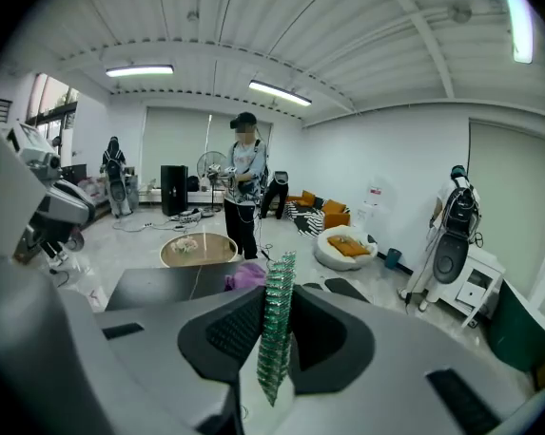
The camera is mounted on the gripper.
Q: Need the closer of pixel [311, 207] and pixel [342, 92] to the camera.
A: pixel [342, 92]
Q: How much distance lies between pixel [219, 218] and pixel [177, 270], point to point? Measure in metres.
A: about 2.78 metres
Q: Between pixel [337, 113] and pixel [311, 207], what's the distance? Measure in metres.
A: about 2.34 metres
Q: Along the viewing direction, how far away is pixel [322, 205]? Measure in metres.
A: about 3.33 metres
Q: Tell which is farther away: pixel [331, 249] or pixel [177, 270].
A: pixel [331, 249]
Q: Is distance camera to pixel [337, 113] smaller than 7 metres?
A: yes
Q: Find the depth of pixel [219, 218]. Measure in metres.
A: about 3.05 metres
